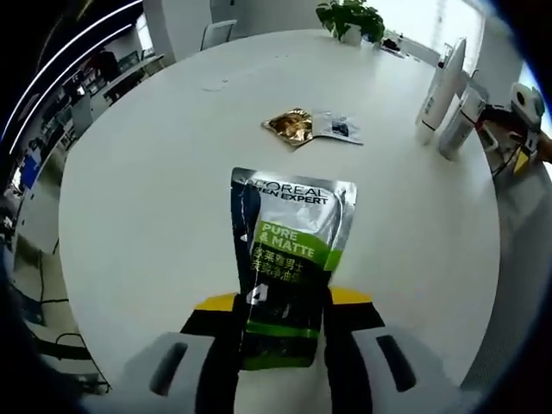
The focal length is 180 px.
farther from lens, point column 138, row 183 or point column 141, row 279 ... point column 138, row 183
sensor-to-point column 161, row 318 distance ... 109 mm
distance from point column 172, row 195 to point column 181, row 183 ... 16 mm
